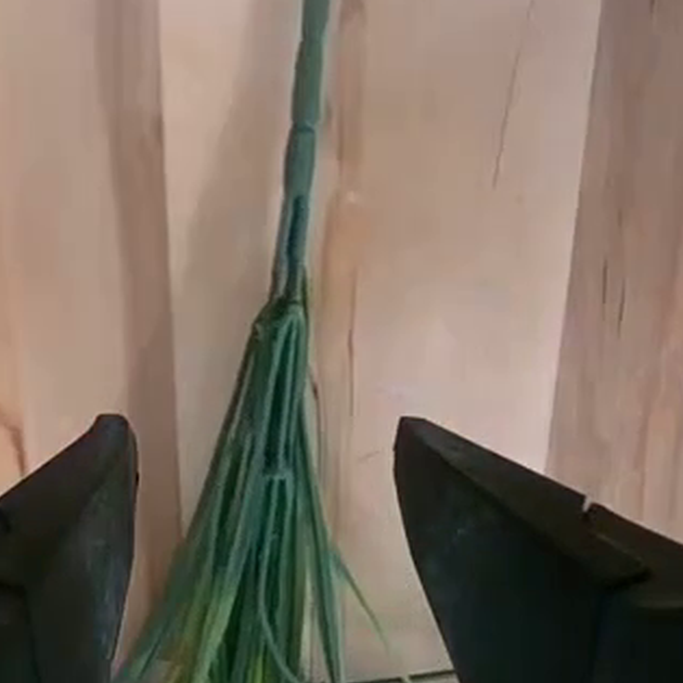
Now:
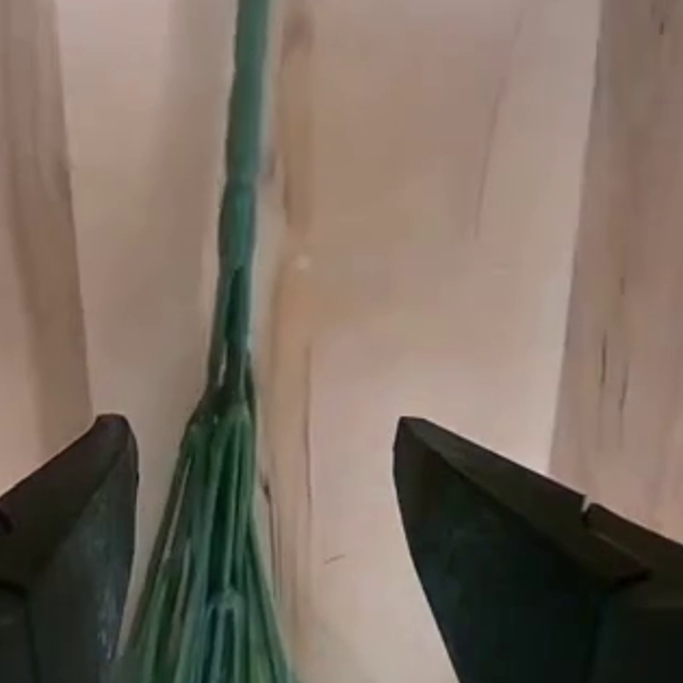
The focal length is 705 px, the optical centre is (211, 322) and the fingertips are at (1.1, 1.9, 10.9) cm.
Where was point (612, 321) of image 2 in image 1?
[611, 250]
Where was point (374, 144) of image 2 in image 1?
[413, 99]
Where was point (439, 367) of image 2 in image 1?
[464, 288]
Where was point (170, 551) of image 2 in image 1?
[234, 432]
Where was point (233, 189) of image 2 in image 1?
[297, 132]
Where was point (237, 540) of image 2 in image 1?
[290, 423]
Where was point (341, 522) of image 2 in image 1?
[377, 420]
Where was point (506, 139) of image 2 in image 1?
[522, 96]
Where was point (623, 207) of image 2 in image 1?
[620, 152]
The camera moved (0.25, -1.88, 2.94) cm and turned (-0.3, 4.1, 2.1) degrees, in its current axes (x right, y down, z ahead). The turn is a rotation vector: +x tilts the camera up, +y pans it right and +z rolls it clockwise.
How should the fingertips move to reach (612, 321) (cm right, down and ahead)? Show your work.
In image 1: (611, 250)
Lens distortion: small
Corrected for the turn = (611, 250) rotated by (0.3, -4.1, -2.1) degrees = (544, 236)
Parallax in y = 236 - 321 = -85 px
Pixels from centre = 236 - 322 = -86 px
Depth = (focal length · move down - pixels from centre · move ahead) / parallax = (705 · (-1.88) - (-86) · 2.94) / (-85) = (-1325.4 - (-252.84)) / (-85) = -1072.56 / (-85) = 12.6 cm
Right of the camera = (x - centre x) · depth / focal length = (612 - 211) · 12.6 / 705 = 7.2 cm
Down from the camera = (y - centre y) · depth / focal length = (321 - 322) · 12.6 / 705 = 0.0 cm
From the fingertips = (right, down, depth) - fingertips = (7.2, 0.0, 12.6) - (1.1, 1.9, 10.9) = (6.1, -1.9, 1.7) cm
Would the fingertips close on that exact spot? no
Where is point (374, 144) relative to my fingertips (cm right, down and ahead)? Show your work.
In image 1: (413, 99)
Lens distortion: small
Corrected for the turn = (413, 99) rotated by (0.3, -4.1, -2.1) degrees = (352, 93)
Parallax in y = 93 - 144 = -51 px
Pixels from centre = 93 - 322 = -229 px
Depth = (focal length · move down - pixels from centre · move ahead) / parallax = (705 · (-1.88) - (-229) · 2.94) / (-51) = (-1325.4 - (-673.26)) / (-51) = -652.14 / (-51) = 12.8 cm
Right of the camera = (x - centre x) · depth / focal length = (374 - 211) · 12.8 / 705 = 3.0 cm
Down from the camera = (y - centre y) · depth / focal length = (144 - 322) · 12.8 / 705 = -3.2 cm
From the fingertips = (right, down, depth) - fingertips = (3.0, -3.2, 12.8) - (1.1, 1.9, 10.9) = (1.9, -5.1, 1.9) cm
Would the fingertips close on that exact spot? no
